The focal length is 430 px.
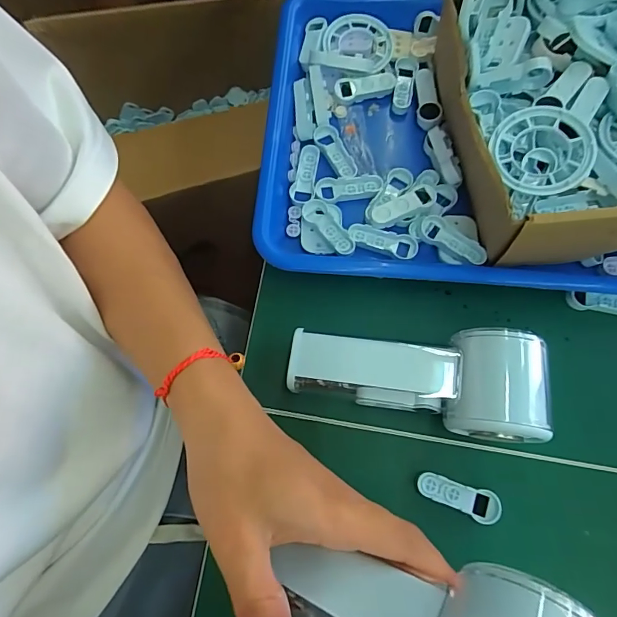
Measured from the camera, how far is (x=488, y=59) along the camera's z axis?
0.915 feet

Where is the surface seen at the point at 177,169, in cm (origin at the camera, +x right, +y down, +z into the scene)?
(-19.4, -20.7, 64.3)

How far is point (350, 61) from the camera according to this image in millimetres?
333

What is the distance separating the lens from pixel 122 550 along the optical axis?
0.30 m

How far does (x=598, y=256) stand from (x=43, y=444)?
362mm

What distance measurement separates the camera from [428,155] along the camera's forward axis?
1.090 feet

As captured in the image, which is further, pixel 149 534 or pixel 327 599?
pixel 149 534

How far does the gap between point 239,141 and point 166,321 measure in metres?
0.43

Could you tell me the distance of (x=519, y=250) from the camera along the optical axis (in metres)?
0.27

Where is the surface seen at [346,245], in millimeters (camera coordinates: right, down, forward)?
(26, -44, 303)

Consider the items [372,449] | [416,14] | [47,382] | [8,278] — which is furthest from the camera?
[416,14]

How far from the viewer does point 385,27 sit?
0.35m

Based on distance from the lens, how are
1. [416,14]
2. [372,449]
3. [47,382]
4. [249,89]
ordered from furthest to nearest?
[249,89] → [416,14] → [372,449] → [47,382]

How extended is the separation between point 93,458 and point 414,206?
264 mm

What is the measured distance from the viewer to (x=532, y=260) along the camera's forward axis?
0.28 meters

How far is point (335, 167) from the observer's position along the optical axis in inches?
12.89

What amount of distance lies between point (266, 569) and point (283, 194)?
24.0 centimetres

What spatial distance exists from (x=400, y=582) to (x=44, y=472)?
0.612 feet

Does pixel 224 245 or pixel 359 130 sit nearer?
pixel 359 130

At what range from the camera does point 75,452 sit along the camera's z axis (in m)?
0.25

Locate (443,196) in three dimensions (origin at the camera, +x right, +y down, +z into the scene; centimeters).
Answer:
(10.0, -8.3, 32.1)

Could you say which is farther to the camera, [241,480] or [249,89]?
[249,89]

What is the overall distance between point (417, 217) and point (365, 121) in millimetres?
98
